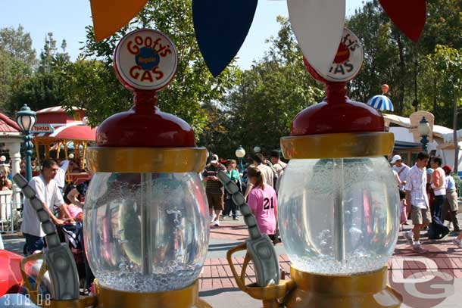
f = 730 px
(1) More than 0.21m wide: is that true of the glass globe at pixel (146, 230)?
Solution: Yes
(2) I'm curious how long the gas pump nozzle at pixel (254, 239) is. Answer in a sentence.
Solution: It measures roughly 0.46m.
